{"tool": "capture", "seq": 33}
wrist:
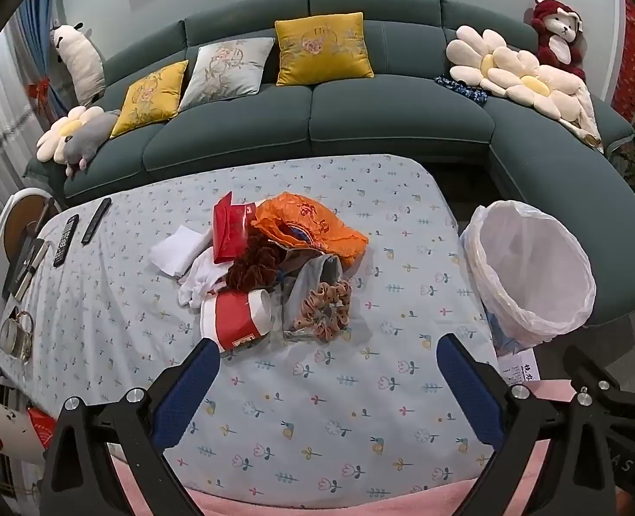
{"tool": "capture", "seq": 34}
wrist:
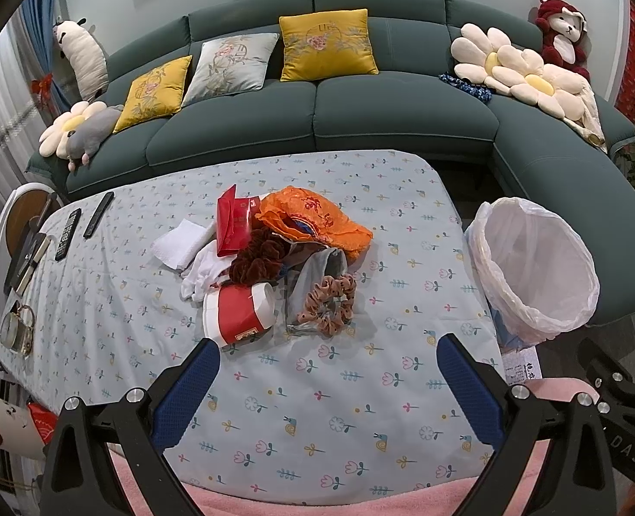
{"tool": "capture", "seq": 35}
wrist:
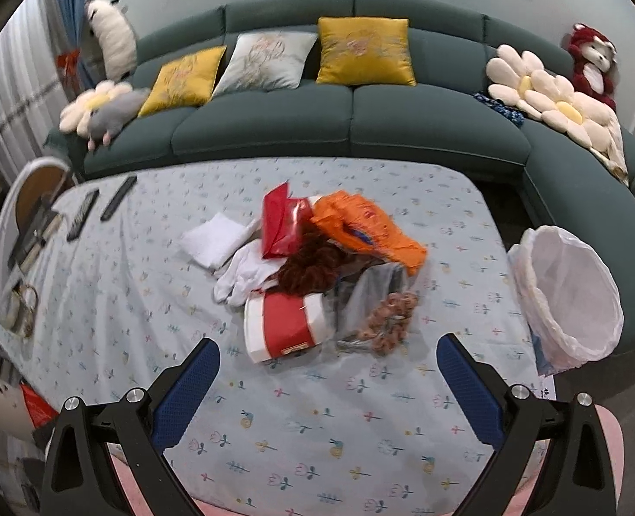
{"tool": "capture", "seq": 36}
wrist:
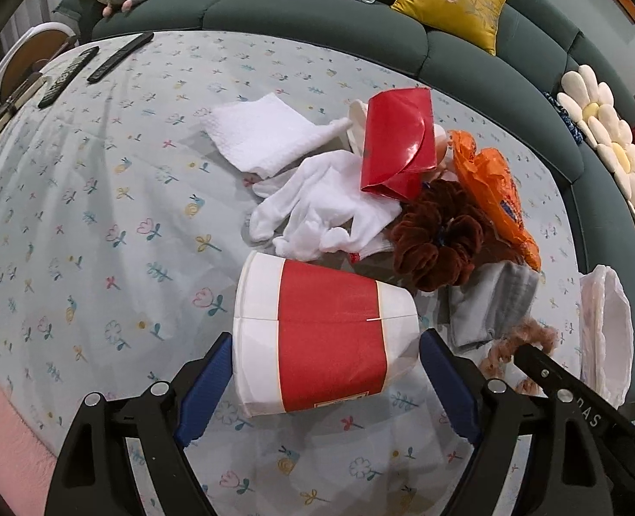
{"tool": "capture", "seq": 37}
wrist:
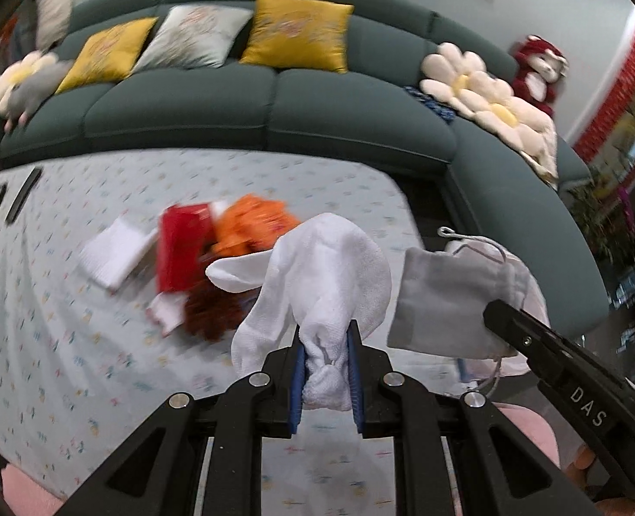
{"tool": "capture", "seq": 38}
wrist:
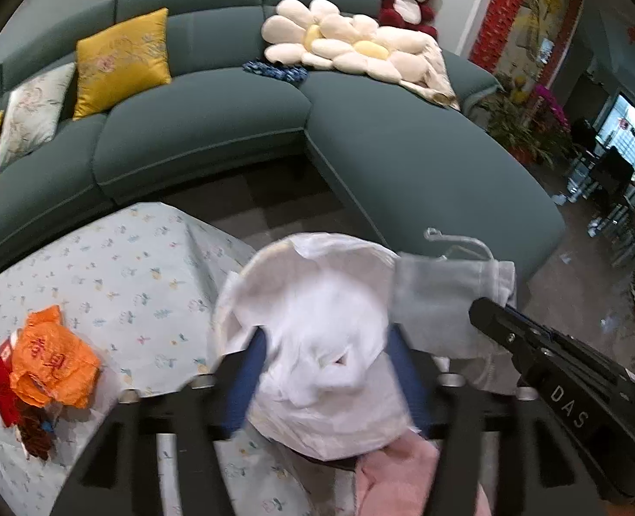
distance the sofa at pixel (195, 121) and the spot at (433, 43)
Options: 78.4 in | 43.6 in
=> 43.6 in
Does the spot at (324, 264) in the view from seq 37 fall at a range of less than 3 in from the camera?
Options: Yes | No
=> No
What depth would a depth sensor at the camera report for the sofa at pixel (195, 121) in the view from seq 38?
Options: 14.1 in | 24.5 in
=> 24.5 in
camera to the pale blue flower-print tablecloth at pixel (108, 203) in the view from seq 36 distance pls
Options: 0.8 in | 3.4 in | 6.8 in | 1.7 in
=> 6.8 in
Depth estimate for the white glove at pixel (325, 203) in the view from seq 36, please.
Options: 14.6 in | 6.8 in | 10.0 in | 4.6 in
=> 6.8 in
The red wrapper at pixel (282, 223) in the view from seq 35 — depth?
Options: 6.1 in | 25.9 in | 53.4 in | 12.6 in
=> 12.6 in
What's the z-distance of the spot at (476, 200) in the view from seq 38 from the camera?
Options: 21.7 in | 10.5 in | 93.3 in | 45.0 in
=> 21.7 in
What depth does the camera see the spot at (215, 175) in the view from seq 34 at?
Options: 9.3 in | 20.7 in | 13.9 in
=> 20.7 in
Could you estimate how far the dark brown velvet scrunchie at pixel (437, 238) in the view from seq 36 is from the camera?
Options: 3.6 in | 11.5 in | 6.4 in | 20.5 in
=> 6.4 in
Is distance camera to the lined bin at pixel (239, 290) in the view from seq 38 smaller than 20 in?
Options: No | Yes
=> Yes
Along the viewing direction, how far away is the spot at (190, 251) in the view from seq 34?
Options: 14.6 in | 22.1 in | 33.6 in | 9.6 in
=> 14.6 in
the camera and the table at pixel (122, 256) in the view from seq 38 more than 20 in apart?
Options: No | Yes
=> No
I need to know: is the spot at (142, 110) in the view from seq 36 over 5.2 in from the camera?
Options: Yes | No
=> Yes
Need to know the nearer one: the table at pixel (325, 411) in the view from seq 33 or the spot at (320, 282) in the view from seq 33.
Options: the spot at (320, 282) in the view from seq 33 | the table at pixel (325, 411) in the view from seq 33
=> the table at pixel (325, 411) in the view from seq 33
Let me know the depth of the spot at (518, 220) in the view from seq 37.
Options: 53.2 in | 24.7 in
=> 24.7 in
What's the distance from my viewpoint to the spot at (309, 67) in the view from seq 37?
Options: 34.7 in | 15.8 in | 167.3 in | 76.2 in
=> 34.7 in
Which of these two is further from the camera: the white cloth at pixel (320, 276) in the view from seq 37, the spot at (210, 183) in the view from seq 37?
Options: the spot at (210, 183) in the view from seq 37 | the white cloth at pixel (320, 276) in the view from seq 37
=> the spot at (210, 183) in the view from seq 37
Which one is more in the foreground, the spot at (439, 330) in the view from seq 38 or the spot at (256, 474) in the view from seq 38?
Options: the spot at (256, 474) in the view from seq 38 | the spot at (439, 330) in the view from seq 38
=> the spot at (439, 330) in the view from seq 38
